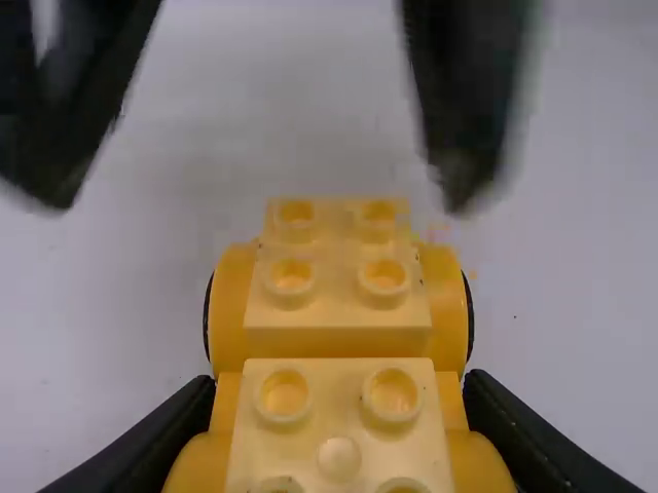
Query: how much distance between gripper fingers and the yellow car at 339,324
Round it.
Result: roughly 0.03 metres
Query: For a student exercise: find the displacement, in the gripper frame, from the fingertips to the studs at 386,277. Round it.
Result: Approximately 0.01 metres right, 0.03 metres up and 0.00 metres back.
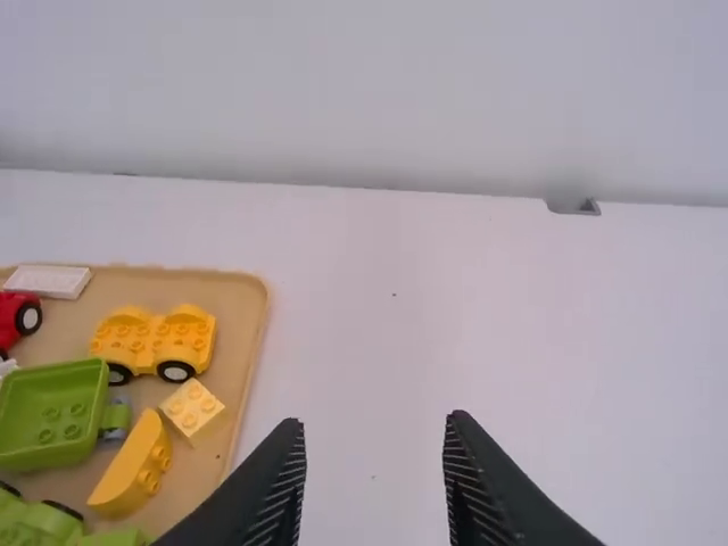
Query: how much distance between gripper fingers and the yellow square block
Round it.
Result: roughly 0.27 metres
